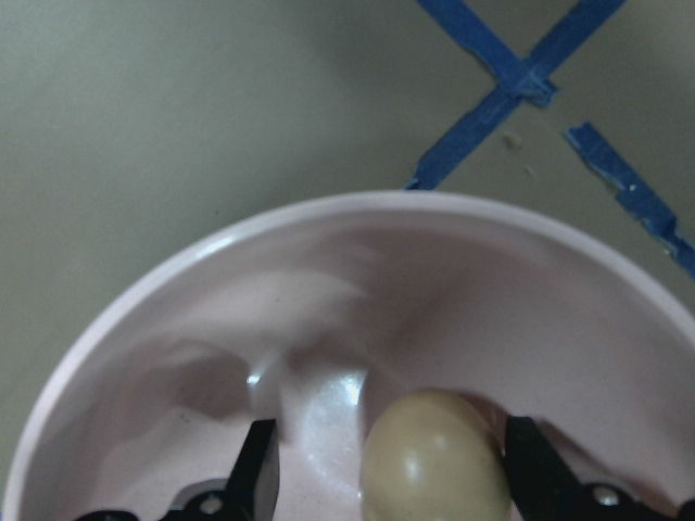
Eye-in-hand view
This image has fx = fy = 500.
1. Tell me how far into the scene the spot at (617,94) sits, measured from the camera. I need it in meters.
0.156
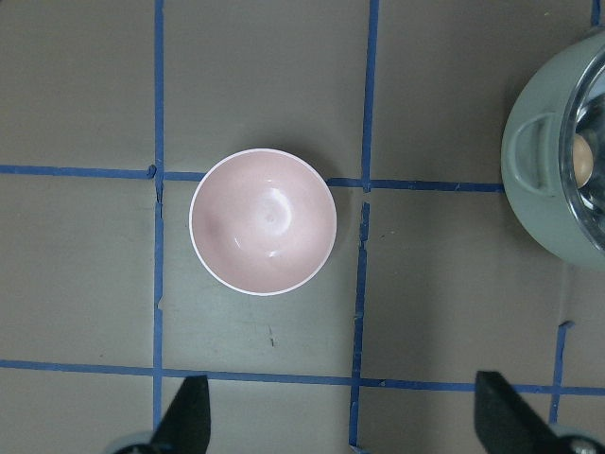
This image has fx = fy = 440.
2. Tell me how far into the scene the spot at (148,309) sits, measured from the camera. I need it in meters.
0.525
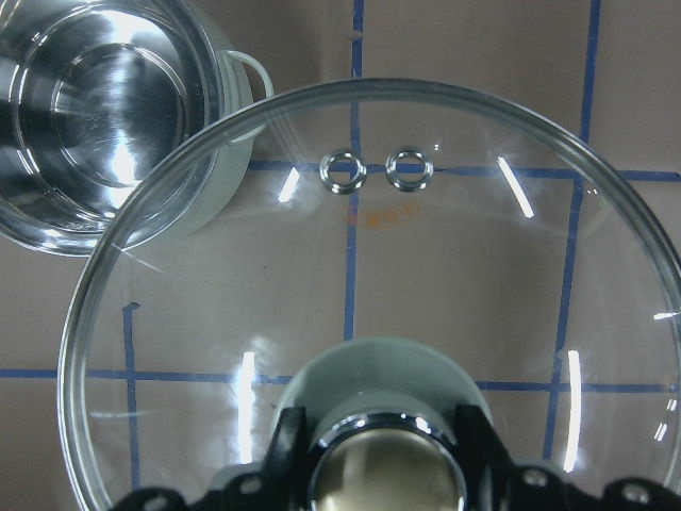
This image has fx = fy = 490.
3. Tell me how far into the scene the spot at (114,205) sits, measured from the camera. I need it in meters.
0.472
